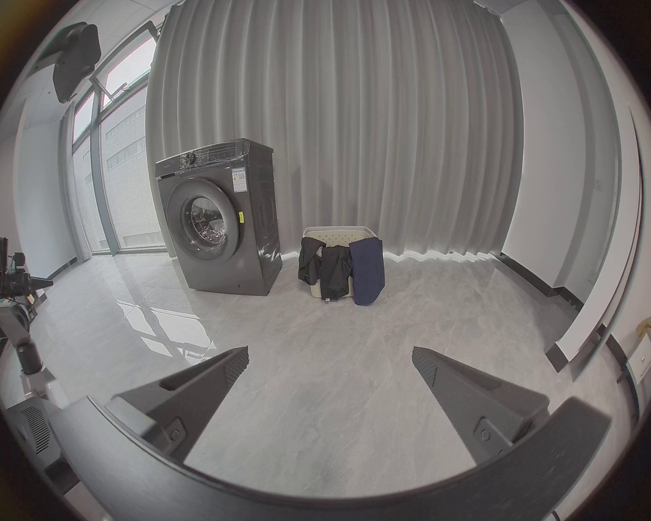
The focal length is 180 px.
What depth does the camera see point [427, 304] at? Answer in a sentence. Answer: From the viewpoint of this photo, point [427, 304] is 93.2 cm away.
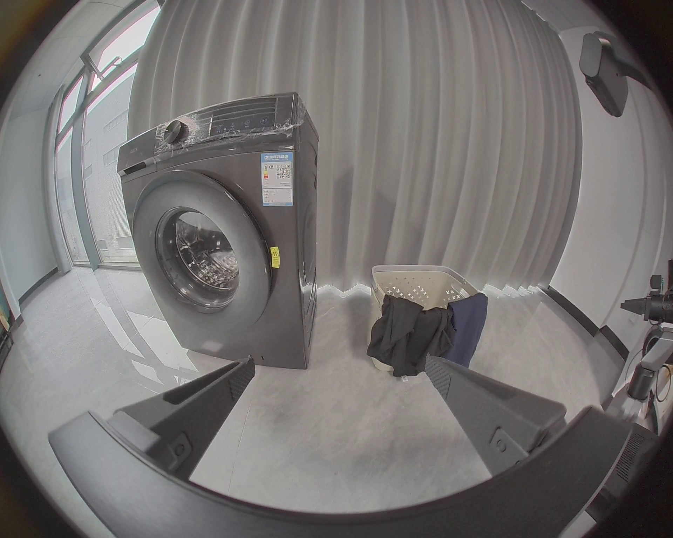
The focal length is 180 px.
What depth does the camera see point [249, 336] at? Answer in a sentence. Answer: From the viewpoint of this photo, point [249, 336] is 55.6 cm away.
